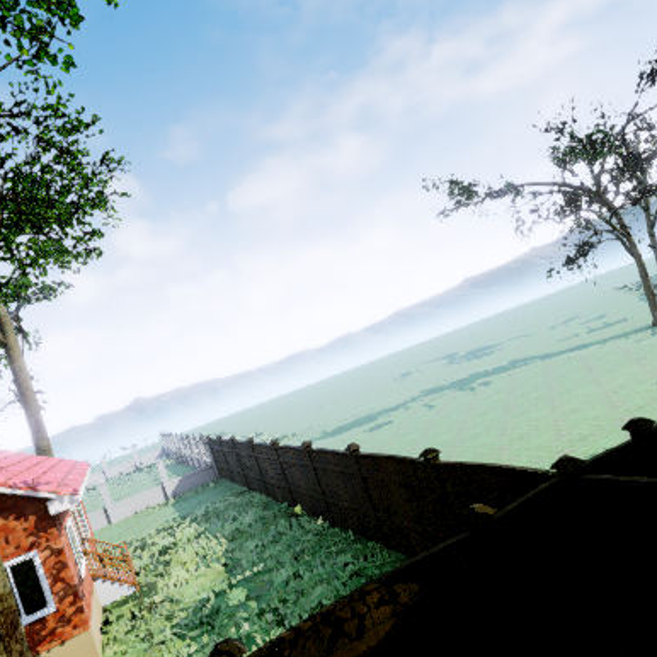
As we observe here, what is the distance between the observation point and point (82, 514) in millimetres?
19521

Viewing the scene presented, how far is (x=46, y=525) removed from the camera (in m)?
11.9

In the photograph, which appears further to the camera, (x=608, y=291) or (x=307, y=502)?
(x=608, y=291)

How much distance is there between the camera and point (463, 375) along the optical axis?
39524 mm

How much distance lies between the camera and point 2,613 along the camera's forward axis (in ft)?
23.7

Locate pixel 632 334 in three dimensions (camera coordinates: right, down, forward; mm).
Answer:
(17390, 415, 32141)

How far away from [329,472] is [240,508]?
8131mm

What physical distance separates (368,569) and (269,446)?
8.09 m

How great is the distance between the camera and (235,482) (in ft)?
89.9

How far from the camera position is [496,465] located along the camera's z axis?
832cm

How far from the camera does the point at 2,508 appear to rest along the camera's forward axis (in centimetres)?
1166

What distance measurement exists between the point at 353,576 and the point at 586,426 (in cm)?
933

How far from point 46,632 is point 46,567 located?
1.35 m

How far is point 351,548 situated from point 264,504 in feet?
26.0

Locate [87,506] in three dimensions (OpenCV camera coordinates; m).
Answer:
(-17.80, 13.16, 39.10)

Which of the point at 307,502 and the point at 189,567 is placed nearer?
the point at 189,567

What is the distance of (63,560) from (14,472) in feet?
9.20

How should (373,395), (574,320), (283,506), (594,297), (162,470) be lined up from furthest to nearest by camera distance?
(594,297)
(574,320)
(373,395)
(162,470)
(283,506)

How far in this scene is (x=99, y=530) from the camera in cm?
2791

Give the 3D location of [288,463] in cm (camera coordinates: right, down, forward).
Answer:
(-138, 455, 1805)

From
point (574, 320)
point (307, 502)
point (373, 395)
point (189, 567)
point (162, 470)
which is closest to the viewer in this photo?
point (189, 567)

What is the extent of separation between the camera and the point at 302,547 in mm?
14899

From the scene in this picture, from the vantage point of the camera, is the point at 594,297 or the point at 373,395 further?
the point at 594,297
